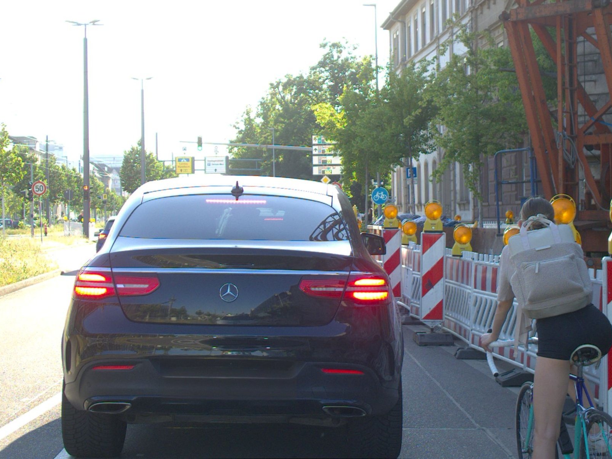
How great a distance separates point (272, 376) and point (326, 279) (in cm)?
60

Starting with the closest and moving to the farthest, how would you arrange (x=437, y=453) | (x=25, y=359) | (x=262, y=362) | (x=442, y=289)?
(x=262, y=362) < (x=437, y=453) < (x=25, y=359) < (x=442, y=289)

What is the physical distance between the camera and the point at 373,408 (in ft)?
23.1

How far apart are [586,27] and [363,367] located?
31.9 ft

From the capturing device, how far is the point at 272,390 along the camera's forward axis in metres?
6.94

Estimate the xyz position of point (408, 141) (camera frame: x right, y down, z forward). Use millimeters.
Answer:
(3351, -2861, 42943)

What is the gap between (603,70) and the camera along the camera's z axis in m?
17.6

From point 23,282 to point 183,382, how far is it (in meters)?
18.8

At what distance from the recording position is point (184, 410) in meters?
6.89

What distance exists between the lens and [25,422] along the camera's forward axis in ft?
30.5

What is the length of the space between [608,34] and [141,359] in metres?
12.2

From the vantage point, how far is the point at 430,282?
17.5 metres

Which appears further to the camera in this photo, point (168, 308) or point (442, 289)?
point (442, 289)

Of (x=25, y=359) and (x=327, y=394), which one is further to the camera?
(x=25, y=359)

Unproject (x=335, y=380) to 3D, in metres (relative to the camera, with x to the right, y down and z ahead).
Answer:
(0.16, 0.80, 7.03)

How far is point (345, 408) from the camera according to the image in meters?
7.05

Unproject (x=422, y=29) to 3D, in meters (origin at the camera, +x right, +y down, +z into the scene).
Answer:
(6.01, -10.27, 67.63)

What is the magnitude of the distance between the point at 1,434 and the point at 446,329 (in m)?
9.24

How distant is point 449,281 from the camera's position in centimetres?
1533

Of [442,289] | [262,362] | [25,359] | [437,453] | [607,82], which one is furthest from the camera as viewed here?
[607,82]

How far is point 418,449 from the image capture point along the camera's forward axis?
8.62 m

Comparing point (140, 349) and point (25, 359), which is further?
point (25, 359)

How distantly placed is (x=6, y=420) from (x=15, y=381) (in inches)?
85.7
